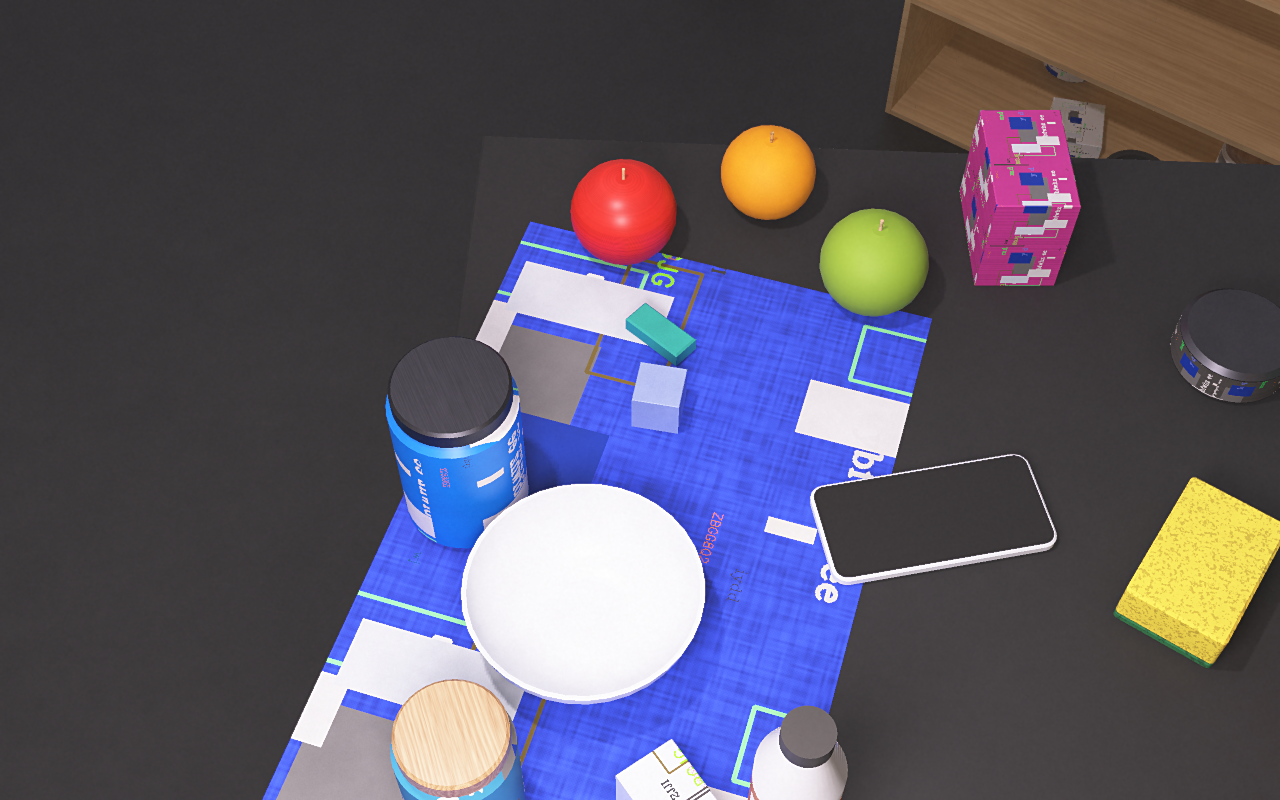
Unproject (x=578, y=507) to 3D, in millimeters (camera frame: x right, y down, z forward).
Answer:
(-41, 72, 1066)

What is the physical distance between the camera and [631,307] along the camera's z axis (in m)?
1.207

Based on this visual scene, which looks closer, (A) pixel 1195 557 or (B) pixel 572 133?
(A) pixel 1195 557

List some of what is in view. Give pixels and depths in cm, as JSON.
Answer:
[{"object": "bottle", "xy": [800, 759], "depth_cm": 83.6}, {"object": "jar", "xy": [456, 745], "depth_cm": 89.1}]

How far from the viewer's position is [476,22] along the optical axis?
2.424 m

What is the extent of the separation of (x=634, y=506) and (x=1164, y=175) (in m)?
0.547

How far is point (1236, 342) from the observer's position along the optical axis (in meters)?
1.147

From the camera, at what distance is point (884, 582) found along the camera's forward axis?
107.4 centimetres

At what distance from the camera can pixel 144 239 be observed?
7.136 feet

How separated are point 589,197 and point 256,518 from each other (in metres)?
0.905

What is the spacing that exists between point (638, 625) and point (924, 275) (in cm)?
34.0

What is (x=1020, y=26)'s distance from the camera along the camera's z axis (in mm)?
2107

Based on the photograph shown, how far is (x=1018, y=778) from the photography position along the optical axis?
0.996 meters

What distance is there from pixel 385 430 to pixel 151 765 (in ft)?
1.614

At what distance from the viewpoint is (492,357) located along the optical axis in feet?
3.306

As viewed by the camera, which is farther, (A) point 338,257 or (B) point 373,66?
(B) point 373,66

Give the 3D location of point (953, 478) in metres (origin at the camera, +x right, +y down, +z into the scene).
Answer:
(0.219, 0.055, 1.111)

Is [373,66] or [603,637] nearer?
[603,637]
